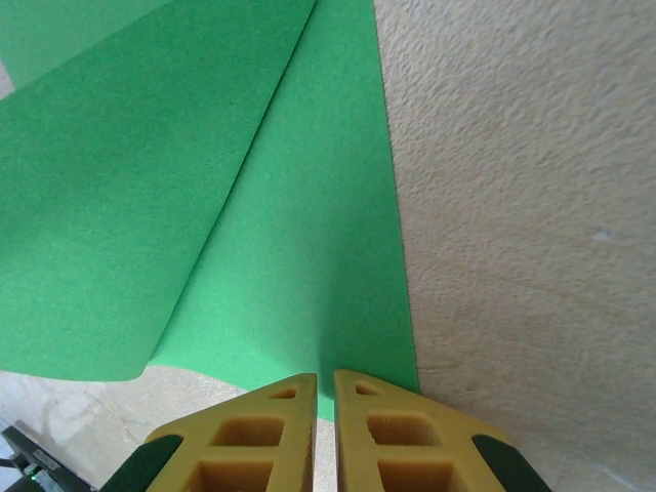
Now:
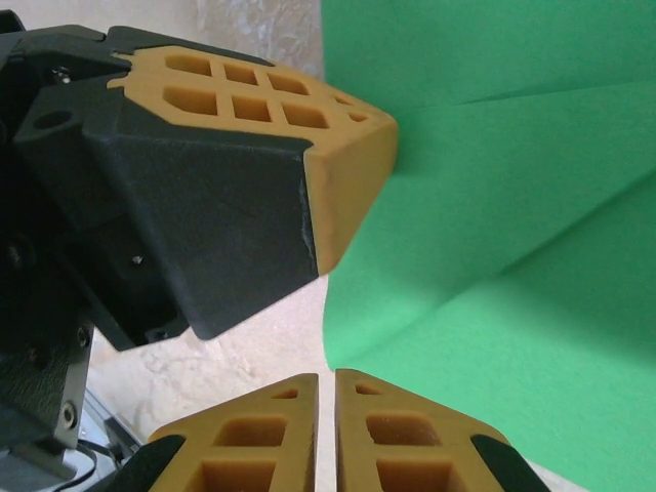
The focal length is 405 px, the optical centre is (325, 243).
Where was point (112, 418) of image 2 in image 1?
[10, 428]
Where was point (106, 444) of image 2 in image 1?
[10, 455]
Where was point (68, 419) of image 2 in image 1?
moved
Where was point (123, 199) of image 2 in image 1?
out of view
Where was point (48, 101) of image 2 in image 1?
out of view
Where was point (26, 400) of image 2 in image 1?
out of view
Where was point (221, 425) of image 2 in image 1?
on the gripper
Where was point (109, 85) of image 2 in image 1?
out of view
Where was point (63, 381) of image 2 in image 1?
moved
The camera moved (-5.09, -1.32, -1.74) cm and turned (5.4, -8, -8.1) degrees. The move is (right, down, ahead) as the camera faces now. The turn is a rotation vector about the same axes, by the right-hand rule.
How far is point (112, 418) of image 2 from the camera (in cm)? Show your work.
In image 1: (10, 428)
Lens distortion: small
With the camera's turn undone = (10, 428) rotated by (-5.4, 8, 8.1) degrees = (59, 415)
Disparity in x = 59 - 112 = -53 px
Pixels from centre = 59 - 325 = -266 px
Depth = (focal length × move right - pixels from centre × move ahead) / disparity = (405 × (-5.09) - (-266) × (-1.74)) / (-53) = (-2061.45 - 462.84) / (-53) = -2524.29 / (-53) = 47.6 cm
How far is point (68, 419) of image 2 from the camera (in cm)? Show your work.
In image 1: it moved, so can't triangulate
Estimated depth ≈ 7.8 cm
